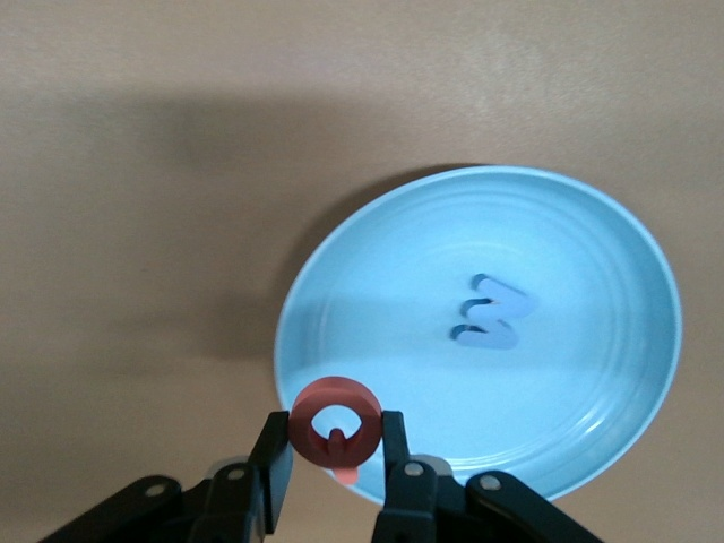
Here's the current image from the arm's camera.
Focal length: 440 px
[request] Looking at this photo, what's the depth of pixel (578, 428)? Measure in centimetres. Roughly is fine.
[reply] 24 cm.
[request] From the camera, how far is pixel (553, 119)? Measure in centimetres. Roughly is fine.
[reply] 20 cm.
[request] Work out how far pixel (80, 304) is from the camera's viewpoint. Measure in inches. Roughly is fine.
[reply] 9 in.
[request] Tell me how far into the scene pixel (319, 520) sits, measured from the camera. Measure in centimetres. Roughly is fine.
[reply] 28 cm.
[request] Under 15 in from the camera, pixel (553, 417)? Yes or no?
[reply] Yes.
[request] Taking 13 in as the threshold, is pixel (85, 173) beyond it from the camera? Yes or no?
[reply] No.
